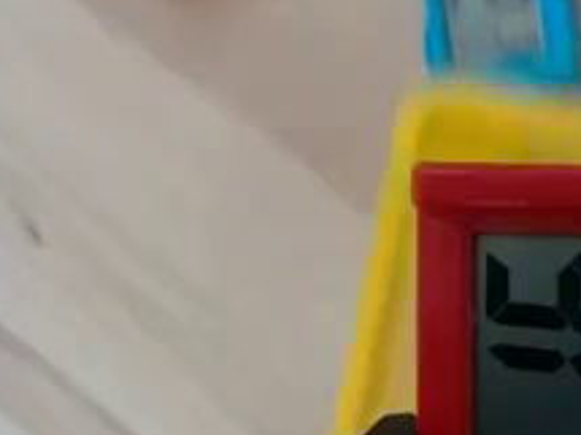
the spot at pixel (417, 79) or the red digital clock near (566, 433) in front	red digital clock near (566, 433)
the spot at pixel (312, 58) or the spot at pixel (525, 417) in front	spot at pixel (525, 417)
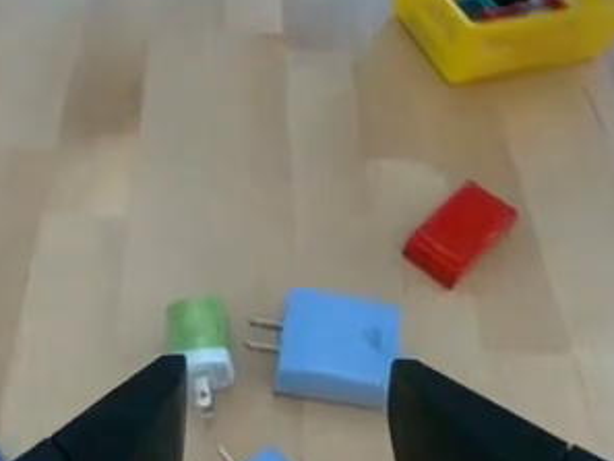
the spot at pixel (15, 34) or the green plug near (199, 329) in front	green plug near (199, 329)
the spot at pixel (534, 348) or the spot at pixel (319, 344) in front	spot at pixel (319, 344)
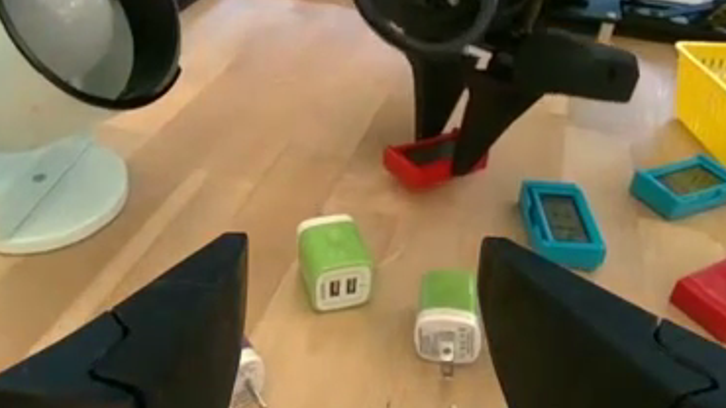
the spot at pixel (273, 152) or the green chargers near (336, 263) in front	green chargers near (336, 263)
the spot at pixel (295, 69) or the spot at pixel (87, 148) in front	spot at pixel (87, 148)
